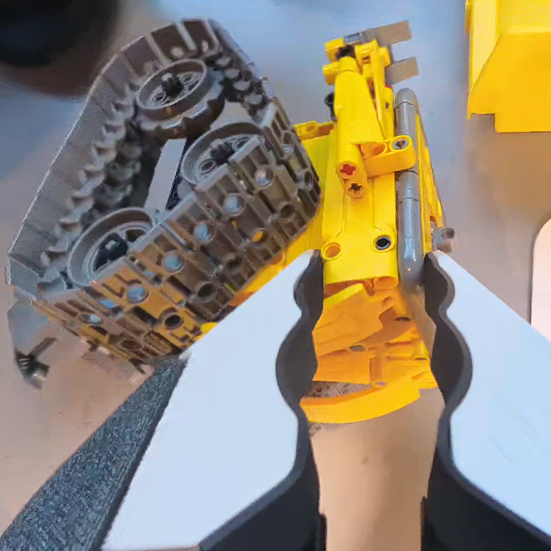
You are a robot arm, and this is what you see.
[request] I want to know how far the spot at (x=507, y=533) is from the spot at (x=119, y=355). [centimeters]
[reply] 13.7cm
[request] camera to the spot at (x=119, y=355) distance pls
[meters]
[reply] 0.171m
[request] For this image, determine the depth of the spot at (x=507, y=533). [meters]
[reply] 0.059m
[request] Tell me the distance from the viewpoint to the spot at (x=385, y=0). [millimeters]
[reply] 356mm
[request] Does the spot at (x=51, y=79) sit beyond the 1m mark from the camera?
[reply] no
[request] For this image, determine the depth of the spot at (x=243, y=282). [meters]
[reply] 0.162m
